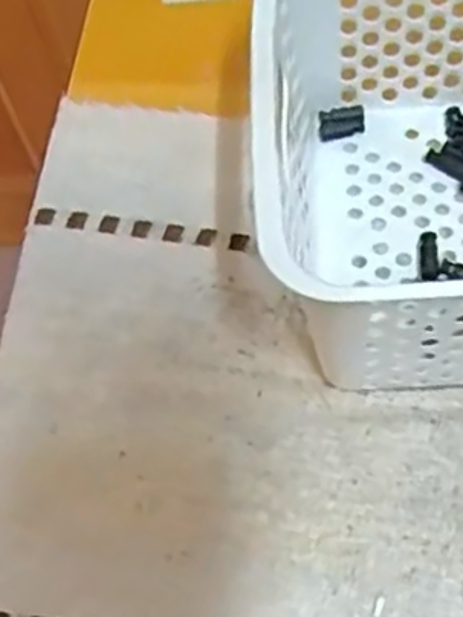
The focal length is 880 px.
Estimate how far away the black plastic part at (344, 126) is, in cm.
48.5
